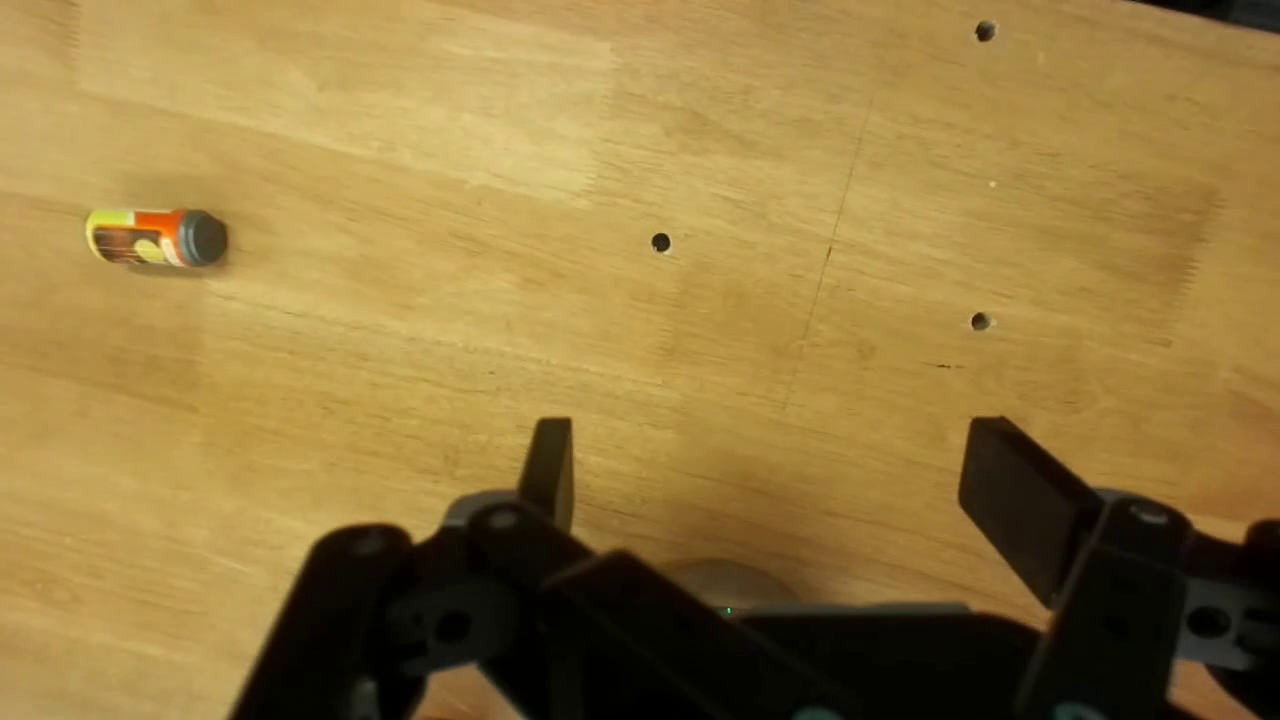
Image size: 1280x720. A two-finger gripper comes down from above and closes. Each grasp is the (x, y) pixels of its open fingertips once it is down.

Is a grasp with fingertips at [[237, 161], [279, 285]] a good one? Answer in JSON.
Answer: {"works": false, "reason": "misses"}

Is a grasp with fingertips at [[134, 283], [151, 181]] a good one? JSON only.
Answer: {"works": true}

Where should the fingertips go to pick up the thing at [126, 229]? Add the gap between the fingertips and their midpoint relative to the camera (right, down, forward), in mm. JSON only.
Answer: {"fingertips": [[164, 189], [172, 282]], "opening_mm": 47, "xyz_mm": [-241, -65, 373]}

